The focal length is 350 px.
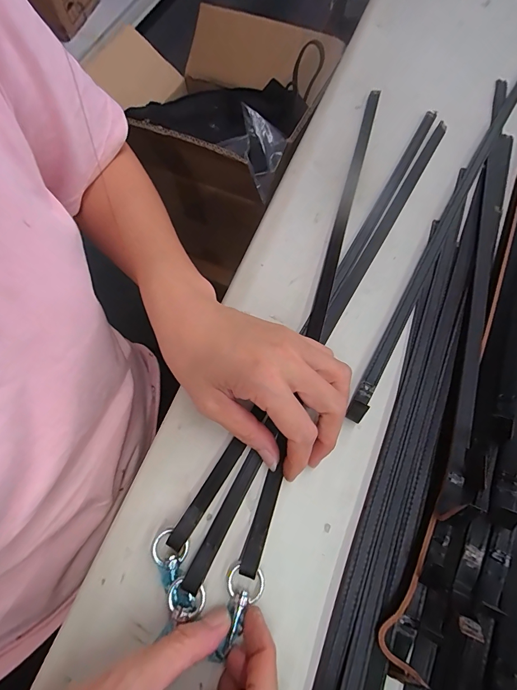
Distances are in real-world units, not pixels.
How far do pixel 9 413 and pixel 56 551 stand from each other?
15.2cm

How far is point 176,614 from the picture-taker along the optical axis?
8.28 inches

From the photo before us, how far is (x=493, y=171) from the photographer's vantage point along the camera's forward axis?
34.8cm

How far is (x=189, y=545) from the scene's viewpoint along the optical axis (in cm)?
23.1

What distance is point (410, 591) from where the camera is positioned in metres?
0.207

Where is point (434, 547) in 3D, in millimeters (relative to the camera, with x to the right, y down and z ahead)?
(110, 126, 222)

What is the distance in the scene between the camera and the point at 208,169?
1.485 feet

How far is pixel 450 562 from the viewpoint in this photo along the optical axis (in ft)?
0.718

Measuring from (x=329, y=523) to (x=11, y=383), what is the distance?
0.214 metres

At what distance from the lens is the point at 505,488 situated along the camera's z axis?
22.2cm

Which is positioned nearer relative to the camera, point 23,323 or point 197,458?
point 23,323

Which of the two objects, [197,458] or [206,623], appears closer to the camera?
[206,623]

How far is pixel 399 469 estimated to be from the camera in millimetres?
244

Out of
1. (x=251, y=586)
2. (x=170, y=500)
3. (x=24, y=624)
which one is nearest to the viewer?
(x=251, y=586)

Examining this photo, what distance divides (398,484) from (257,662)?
0.431 ft

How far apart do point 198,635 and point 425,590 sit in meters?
0.137

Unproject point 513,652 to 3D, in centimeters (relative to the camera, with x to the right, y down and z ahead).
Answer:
(13.9, 16.7, 19.3)

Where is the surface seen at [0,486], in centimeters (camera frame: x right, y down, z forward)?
(-14.9, 8.2, 20.5)

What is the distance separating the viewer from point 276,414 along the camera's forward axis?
0.209 meters

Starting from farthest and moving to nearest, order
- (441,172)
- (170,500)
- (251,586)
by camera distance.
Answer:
(441,172) → (170,500) → (251,586)

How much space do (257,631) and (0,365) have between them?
0.206 m

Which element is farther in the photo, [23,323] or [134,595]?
[134,595]

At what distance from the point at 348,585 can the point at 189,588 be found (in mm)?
98
